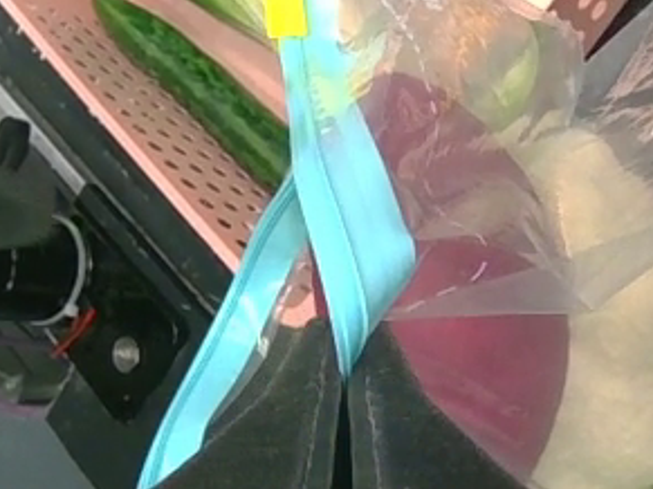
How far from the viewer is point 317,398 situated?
0.355 feet

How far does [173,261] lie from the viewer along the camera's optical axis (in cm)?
55.1

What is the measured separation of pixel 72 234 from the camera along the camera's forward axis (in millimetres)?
566

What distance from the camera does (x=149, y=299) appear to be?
0.548 m

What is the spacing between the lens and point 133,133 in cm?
45.0

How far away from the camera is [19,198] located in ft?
0.781

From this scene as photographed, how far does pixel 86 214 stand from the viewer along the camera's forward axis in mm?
589

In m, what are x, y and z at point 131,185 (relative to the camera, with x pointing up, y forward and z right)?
(0.035, 0.576, -0.114)

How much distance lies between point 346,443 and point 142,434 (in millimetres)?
464

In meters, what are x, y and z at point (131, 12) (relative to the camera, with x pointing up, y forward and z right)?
(0.127, 0.532, -0.107)

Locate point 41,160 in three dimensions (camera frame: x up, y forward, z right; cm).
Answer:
(5.4, 62.7, -18.2)

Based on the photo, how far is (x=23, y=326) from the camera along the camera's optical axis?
582 millimetres

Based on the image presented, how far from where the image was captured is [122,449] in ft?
1.809
